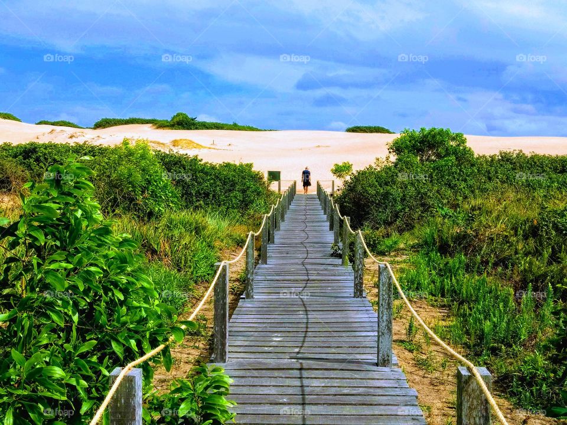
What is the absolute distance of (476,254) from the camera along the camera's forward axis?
37.2 ft

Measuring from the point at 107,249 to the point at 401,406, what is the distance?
3000 mm

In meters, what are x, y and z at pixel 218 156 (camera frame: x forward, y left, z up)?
(49.47, 5.84, 4.99)

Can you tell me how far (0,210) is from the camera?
9.34 meters

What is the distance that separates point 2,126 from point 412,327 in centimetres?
7355

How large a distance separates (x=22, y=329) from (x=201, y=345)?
15.3 ft

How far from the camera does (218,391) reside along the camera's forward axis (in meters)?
4.31

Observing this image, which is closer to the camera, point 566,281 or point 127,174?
point 566,281

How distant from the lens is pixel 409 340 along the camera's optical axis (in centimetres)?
778

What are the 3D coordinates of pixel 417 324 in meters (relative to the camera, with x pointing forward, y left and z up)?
(8.48, -2.05, -1.73)

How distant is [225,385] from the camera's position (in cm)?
424

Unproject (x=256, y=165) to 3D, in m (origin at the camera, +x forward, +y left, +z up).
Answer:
(44.94, 2.23, 3.82)

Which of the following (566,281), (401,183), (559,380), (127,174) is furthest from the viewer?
(401,183)

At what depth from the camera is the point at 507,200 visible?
1498cm

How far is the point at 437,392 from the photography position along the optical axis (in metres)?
6.22

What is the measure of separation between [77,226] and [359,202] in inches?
575

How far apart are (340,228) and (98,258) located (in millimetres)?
13866

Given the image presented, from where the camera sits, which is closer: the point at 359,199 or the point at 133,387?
the point at 133,387

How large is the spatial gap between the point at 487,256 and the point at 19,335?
9.57m

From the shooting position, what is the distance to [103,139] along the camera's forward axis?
55.8 m

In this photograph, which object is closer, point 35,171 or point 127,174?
point 127,174

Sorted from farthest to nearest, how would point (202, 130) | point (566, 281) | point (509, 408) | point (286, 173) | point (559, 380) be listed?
point (202, 130), point (286, 173), point (566, 281), point (509, 408), point (559, 380)

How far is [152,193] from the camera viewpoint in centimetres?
1402
